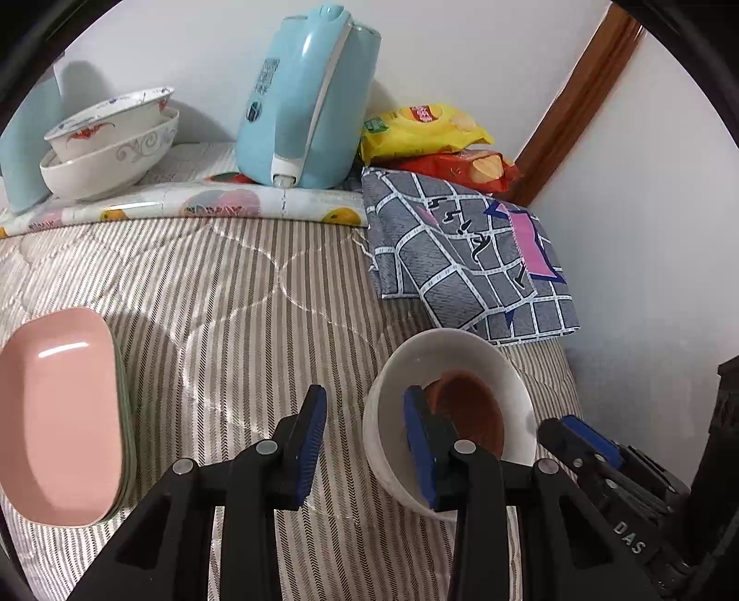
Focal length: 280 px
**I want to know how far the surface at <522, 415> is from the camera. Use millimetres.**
171 mm, roughly.

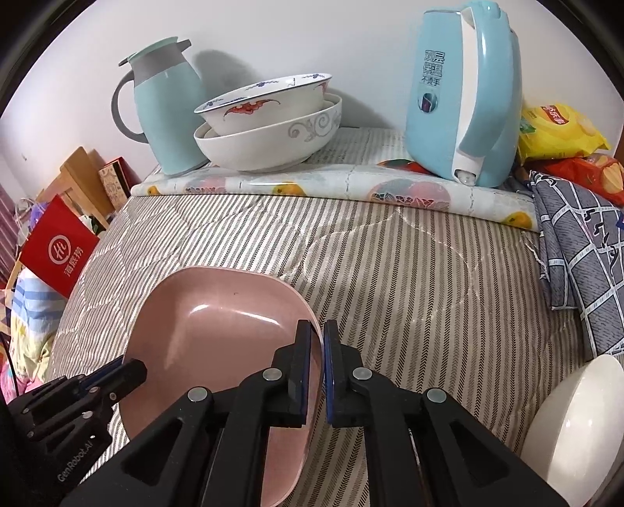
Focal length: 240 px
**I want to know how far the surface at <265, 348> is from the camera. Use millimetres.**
138 mm, roughly.

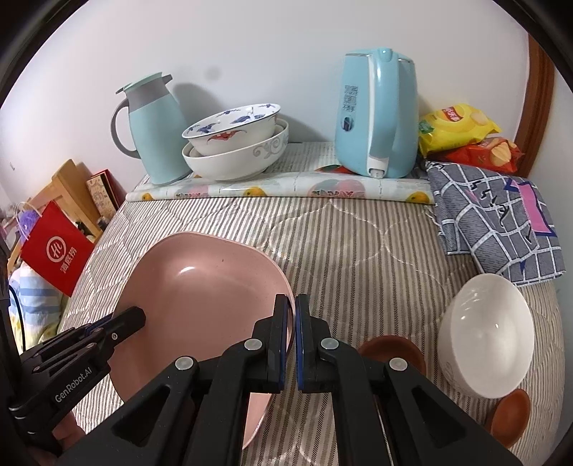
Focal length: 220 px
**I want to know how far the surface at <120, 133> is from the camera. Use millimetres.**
448 mm, roughly.

